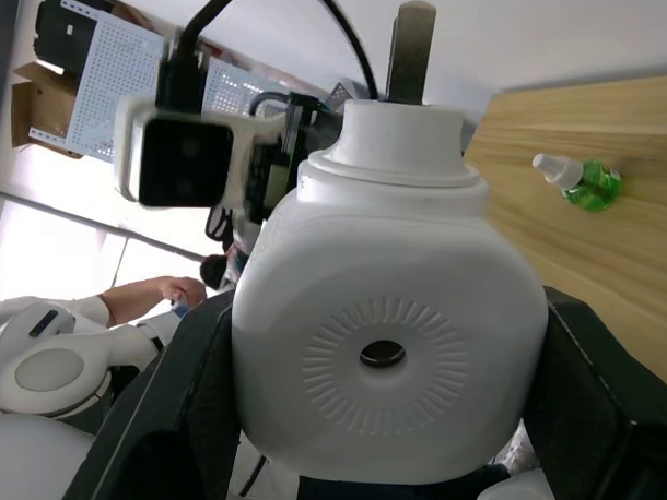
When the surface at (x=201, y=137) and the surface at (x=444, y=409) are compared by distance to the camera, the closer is the surface at (x=444, y=409).
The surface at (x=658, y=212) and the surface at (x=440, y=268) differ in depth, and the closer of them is the surface at (x=440, y=268).
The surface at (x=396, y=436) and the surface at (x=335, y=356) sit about 2 cm from each other.
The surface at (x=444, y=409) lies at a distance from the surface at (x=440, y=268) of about 3 cm.
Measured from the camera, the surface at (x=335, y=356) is 8 cm away.
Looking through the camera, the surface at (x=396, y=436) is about 8 cm away.
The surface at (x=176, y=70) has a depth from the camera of 18 cm.
